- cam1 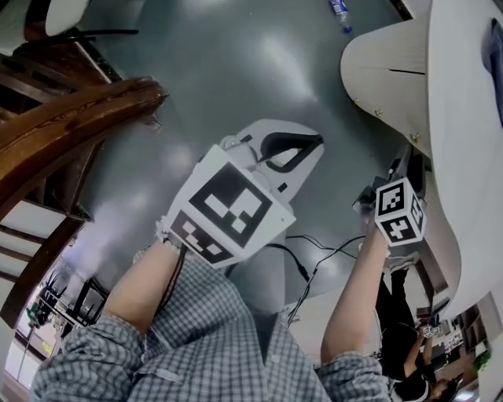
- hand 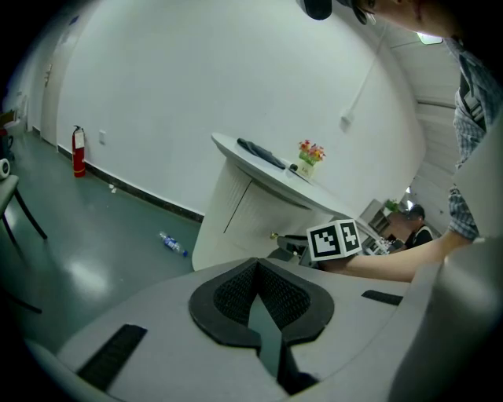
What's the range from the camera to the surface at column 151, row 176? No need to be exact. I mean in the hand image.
0.74 m.
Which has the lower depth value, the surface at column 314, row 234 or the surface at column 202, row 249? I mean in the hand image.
The surface at column 314, row 234.
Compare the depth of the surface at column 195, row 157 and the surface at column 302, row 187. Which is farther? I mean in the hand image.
The surface at column 195, row 157.
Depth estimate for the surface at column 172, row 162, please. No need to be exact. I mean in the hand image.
0.72 m.
